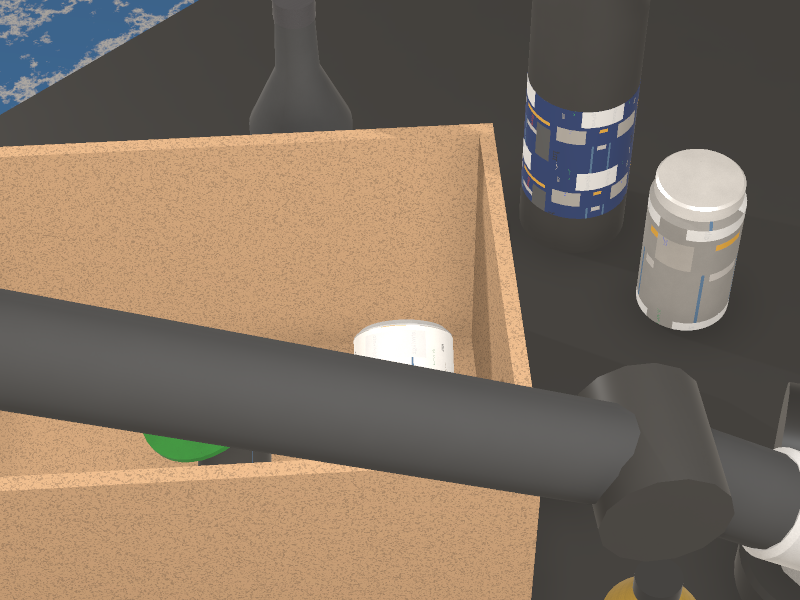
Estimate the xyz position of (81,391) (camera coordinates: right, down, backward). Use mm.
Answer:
(-121, 35, -690)

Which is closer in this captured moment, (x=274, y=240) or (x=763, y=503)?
(x=763, y=503)

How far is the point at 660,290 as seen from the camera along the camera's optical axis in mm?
1411

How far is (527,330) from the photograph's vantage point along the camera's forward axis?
4.730ft

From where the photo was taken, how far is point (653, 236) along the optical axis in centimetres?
138.4

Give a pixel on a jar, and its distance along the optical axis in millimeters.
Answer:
[691,239], 1358 millimeters

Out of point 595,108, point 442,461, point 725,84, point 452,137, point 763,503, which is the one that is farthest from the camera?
point 725,84

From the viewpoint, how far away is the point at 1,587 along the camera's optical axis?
1139 millimetres

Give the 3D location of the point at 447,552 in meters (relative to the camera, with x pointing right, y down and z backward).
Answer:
(0.030, 0.159, -1.143)

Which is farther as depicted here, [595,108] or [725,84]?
[725,84]

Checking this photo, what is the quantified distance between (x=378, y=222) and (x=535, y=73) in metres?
0.177

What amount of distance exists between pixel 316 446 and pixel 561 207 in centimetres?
76.1

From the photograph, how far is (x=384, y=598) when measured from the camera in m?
1.177

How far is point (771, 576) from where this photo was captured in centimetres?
124.2

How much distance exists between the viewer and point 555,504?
132.7 cm

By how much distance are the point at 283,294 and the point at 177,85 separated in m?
0.343

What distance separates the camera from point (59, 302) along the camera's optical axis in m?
0.700

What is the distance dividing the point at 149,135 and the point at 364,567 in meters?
0.584
